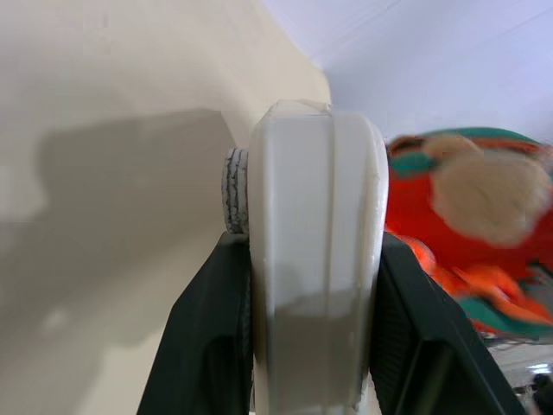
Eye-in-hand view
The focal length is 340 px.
Input: Could you work out the distance between pixel (x=372, y=235) and pixel (x=259, y=275), in m? A rough figure will do. Return JSON.
Output: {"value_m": 0.02}
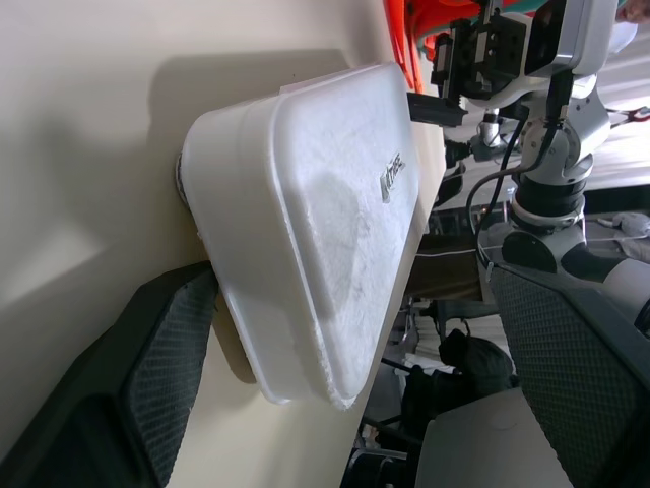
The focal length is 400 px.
Input: Could you work out the distance between the white box near (x=316, y=223) and pixel (x=384, y=275), in m? A rough figure will do. Return JSON.
Output: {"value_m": 0.06}
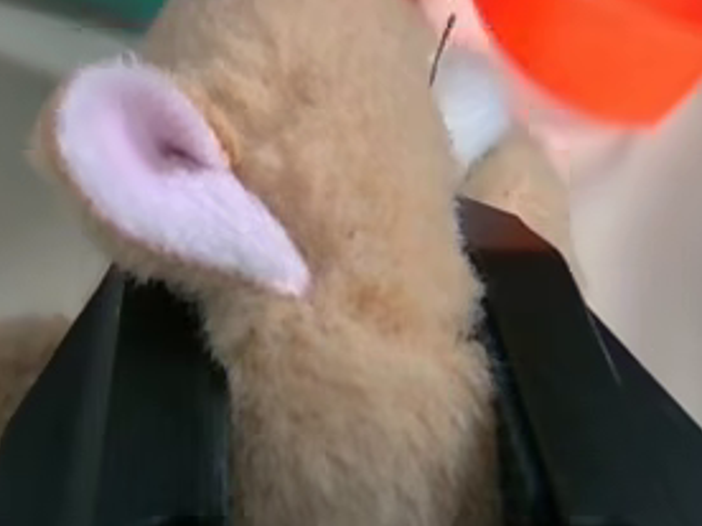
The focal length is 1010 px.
Input: Could you work out the distance between pixel (x=481, y=143) and the plush bear near (x=324, y=379), in m? A rough figure will do. Return JSON.
Output: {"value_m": 0.05}
